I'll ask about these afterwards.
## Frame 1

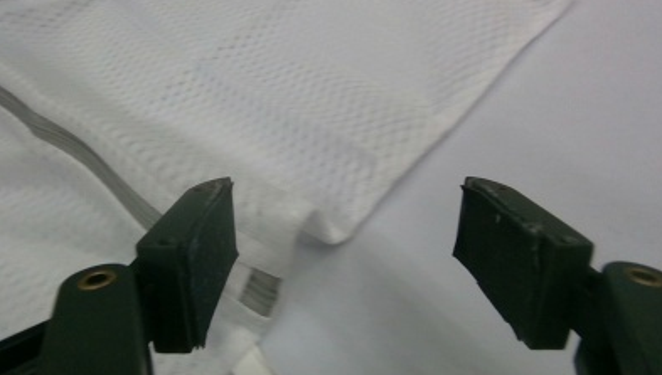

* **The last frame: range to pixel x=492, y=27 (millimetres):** 219
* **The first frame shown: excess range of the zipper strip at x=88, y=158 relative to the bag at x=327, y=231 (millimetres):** 30
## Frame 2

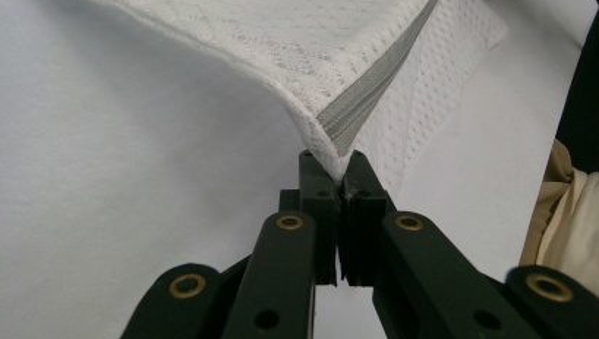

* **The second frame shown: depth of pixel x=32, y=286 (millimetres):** 91
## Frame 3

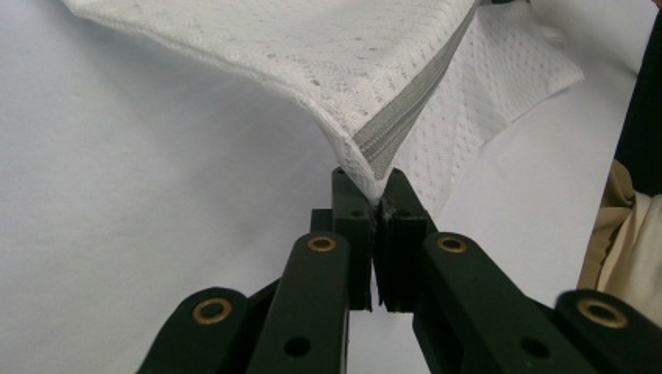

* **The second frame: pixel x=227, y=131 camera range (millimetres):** 132
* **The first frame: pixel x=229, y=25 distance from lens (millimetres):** 240
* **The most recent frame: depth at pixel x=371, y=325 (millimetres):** 134
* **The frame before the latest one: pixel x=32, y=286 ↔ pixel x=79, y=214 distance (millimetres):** 23
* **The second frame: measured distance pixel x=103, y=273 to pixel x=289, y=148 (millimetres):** 83
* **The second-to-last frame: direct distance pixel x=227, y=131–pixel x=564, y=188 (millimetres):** 273
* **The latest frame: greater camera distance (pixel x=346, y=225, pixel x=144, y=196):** pixel x=144, y=196
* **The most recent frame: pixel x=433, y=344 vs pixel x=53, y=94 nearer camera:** pixel x=433, y=344
